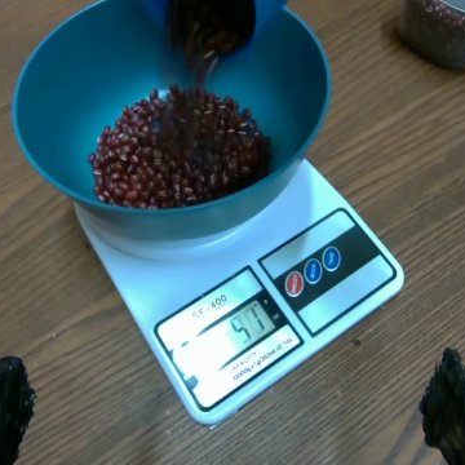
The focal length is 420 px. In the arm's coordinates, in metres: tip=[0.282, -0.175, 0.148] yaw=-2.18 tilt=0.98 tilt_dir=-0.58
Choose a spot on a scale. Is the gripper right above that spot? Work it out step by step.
Scale: pixel (244, 296)
Spot straight below the gripper: (246, 437)
Error right in the picture ≈ 0.000 m
Error up in the picture ≈ 0.075 m
Picture right, in the arm's axes = (cos(yaw), sin(yaw)) = (cos(-2.18), sin(-2.18)) = (-0.572, -0.820)
Picture up, in the arm's axes = (-sin(yaw), cos(yaw)) = (0.820, -0.572)
Move = error right × picture right + error up × picture up = 0.000 × (-0.572, -0.820) + 0.075 × (0.820, -0.572) = (0.061, -0.043) m
New position = tip + move = (0.282, -0.175) + (0.061, -0.043) = (0.343, -0.218) m
Length of the move = √(0.061² + (-0.043)²) = 0.075 m
Lined up (within 0.02 m)? 0.075 ≥ 0.02, so no
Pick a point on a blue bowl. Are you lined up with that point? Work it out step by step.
Blue bowl: pixel (101, 60)
Spot straight below the gripper: (246, 437)
Error right in the picture ≈ -0.091 m
Error up in the picture ≈ 0.214 m
Picture right, in the arm's axes = (cos(yaw), sin(yaw)) = (cos(-2.18), sin(-2.18)) = (-0.572, -0.820)
Picture up, in the arm's axes = (-sin(yaw), cos(yaw)) = (0.820, -0.572)
Move = error right × picture right + error up × picture up = -0.091 × (-0.572, -0.820) + 0.214 × (0.820, -0.572) = (0.228, -0.048) m
New position = tip + move = (0.282, -0.175) + (0.228, -0.048) = (0.510, -0.223) m
Length of the move = √(0.228² + (-0.048)²) = 0.233 m
Lined up (within 0.02 m)? 0.233 ≥ 0.02, so no
